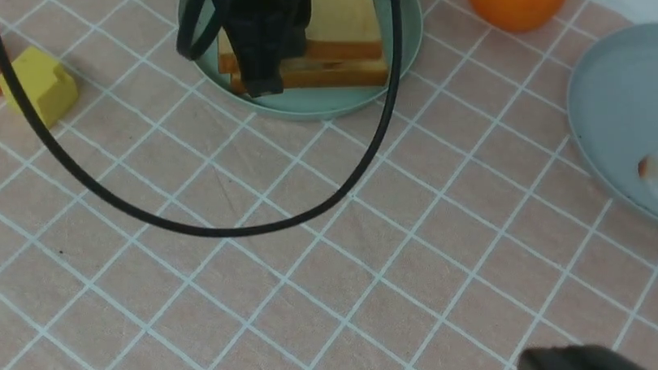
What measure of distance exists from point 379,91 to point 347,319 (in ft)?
0.595

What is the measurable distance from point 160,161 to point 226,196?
54 millimetres

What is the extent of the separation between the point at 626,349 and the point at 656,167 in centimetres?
14.0

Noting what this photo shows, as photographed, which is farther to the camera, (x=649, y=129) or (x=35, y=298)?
(x=649, y=129)

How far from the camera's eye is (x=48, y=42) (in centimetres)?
55.5

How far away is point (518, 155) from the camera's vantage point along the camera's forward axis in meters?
0.546

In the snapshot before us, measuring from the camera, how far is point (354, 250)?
49.3 cm

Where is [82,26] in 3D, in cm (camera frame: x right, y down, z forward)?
(-19.1, -12.3, 56.7)

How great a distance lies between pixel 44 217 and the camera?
48.0 centimetres

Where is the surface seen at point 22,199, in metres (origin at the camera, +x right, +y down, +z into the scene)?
(-0.207, 0.010, 0.484)

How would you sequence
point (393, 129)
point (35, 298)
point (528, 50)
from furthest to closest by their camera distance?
point (528, 50) → point (393, 129) → point (35, 298)

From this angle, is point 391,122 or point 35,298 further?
point 391,122

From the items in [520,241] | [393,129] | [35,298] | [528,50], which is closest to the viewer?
[35,298]

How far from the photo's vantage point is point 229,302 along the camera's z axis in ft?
1.520

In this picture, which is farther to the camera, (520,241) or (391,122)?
(391,122)

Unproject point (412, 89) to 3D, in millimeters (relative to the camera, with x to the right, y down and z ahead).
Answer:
(62, -72, 568)

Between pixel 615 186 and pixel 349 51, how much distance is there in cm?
20.7

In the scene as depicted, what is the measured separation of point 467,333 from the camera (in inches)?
18.52

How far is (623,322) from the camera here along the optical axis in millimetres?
486

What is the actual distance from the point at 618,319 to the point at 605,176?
0.338 feet

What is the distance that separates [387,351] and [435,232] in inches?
3.67

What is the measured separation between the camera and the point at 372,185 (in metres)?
0.520

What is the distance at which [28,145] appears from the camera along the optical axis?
507mm
